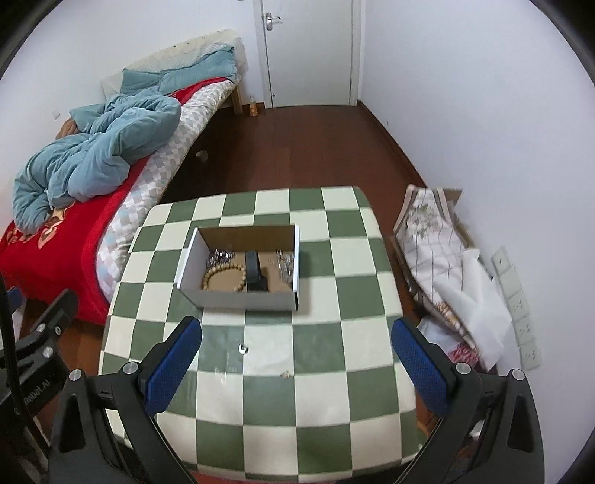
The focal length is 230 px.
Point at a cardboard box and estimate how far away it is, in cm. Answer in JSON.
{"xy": [265, 239], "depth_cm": 40.0}
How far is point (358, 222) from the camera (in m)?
0.461
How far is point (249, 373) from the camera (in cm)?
30.3
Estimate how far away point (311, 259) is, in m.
0.415
